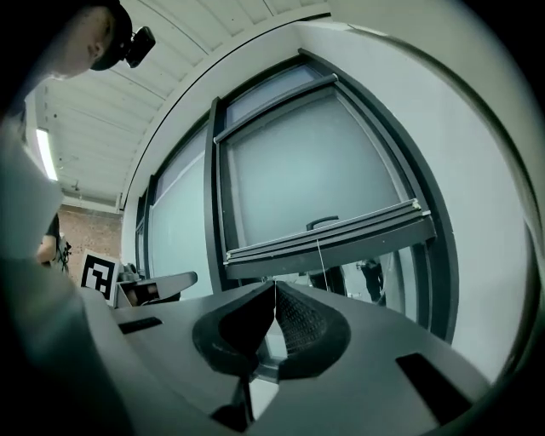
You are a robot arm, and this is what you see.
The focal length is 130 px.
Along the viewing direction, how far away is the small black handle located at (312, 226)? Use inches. 18.6 in.
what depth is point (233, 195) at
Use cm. 71.0 cm.
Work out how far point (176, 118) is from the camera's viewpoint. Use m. 0.998 m.
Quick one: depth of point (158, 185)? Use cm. 154.5 cm.
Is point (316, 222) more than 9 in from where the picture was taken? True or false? True.
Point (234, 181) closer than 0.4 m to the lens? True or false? False.
